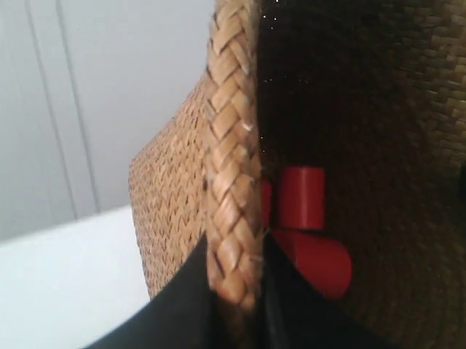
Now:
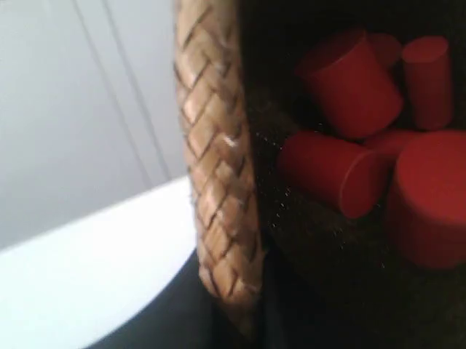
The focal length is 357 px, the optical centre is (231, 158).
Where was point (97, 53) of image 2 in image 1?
[57, 24]
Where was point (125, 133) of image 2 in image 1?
[79, 113]
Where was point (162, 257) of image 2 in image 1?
[107, 246]
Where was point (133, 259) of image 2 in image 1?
[75, 247]
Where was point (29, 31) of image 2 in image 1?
out of view
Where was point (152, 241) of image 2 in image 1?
[97, 230]
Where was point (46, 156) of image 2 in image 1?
out of view
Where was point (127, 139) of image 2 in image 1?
[79, 121]
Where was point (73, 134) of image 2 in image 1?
[20, 108]
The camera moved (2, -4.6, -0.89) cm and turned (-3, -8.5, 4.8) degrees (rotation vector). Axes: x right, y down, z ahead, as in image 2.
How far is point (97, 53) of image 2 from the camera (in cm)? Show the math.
Same point in image 1: (57, 24)
Lens distortion: small
Corrected for the turn = (57, 24) rotated by (3, 8.5, -4.8) degrees = (105, 24)
Parallax in y = 24 - 53 = -29 px
Pixels from centre = 24 - 158 = -134 px
Depth = (focal length × move down - pixels from centre × move ahead) / parallax = (357 × (-4.6) - (-134) × (-0.89)) / (-29) = (-1642.2 - 119.26) / (-29) = -1761.46 / (-29) = 60.7 cm
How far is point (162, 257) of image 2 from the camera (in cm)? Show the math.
Same point in image 1: (107, 246)
Lens distortion: small
Corrected for the turn = (107, 246) rotated by (3, 8.5, -4.8) degrees = (171, 231)
Parallax in y = 231 - 257 = -26 px
Pixels from centre = 231 - 158 = 73 px
Depth = (focal length × move down - pixels from centre × move ahead) / parallax = (357 × (-4.6) - 73 × (-0.89)) / (-26) = (-1642.2 - (-64.97)) / (-26) = -1577.23 / (-26) = 60.7 cm
